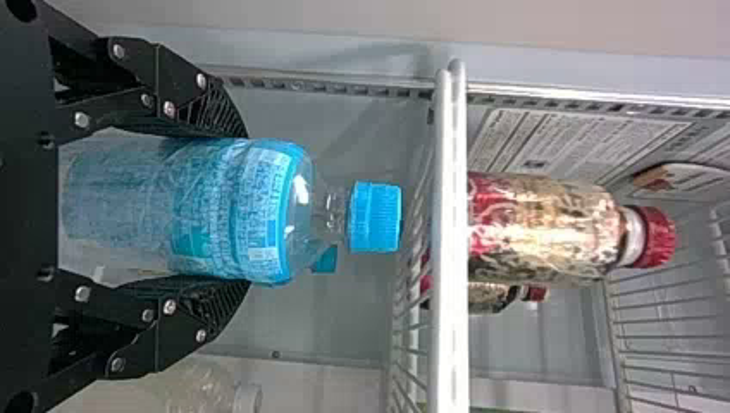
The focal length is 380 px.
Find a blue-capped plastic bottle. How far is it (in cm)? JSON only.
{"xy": [210, 207], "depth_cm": 14.8}
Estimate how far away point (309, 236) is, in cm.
16.4
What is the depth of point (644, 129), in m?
0.269
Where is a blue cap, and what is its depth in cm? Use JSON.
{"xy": [376, 202], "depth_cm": 16.7}
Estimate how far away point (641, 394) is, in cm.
42.9
